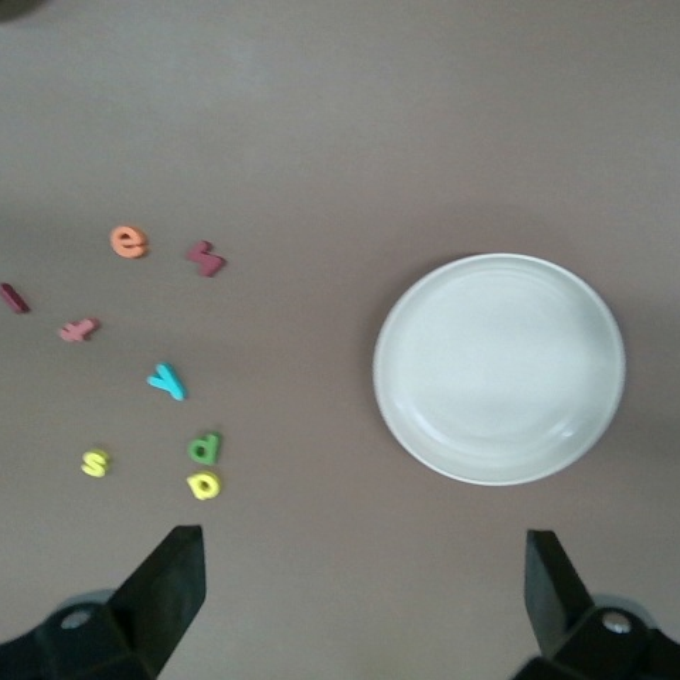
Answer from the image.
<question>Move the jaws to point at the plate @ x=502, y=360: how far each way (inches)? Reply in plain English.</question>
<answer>3.7 in to the right and 0.4 in up to line up with the plate @ x=502, y=360.</answer>
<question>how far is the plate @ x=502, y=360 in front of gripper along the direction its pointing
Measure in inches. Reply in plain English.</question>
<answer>Estimated 11.8 in.</answer>
